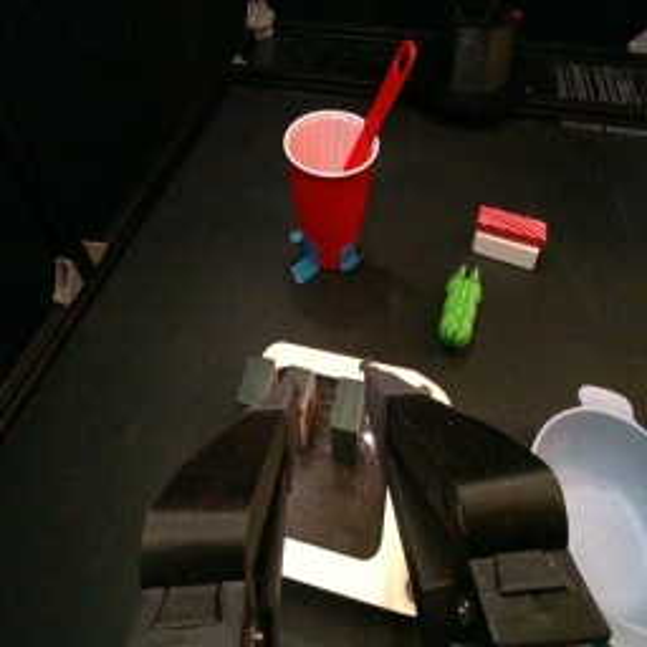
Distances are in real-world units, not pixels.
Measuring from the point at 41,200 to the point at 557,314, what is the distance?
0.56 meters

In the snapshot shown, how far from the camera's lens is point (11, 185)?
1.289 ft

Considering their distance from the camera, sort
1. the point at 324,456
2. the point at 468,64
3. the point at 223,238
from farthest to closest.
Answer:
1. the point at 468,64
2. the point at 223,238
3. the point at 324,456

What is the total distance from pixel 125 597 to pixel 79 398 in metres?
0.17

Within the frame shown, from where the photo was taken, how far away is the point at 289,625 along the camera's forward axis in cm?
29.7

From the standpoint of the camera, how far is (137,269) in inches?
19.56

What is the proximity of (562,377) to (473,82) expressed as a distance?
0.42 metres

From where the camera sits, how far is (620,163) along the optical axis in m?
0.56

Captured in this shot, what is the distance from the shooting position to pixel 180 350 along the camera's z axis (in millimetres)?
432

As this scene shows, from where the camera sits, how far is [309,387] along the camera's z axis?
1.049 feet

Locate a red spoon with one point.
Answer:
(382, 99)

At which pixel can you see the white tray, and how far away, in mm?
[350, 574], 280 mm

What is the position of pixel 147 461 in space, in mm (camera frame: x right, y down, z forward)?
(-166, 95, 370)

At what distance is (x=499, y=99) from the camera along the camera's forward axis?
63.6 centimetres

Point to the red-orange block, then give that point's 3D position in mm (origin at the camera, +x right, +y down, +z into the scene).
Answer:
(509,236), at (216, -80, 462)

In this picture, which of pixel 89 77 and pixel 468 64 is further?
pixel 468 64

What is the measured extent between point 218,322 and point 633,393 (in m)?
0.43

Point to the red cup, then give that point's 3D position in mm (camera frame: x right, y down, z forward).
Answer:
(329, 160), at (6, -151, 478)

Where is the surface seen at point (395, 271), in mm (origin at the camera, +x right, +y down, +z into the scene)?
(84, -50, 473)

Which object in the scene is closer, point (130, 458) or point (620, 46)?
point (130, 458)

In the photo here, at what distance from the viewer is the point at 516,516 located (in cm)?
7.1
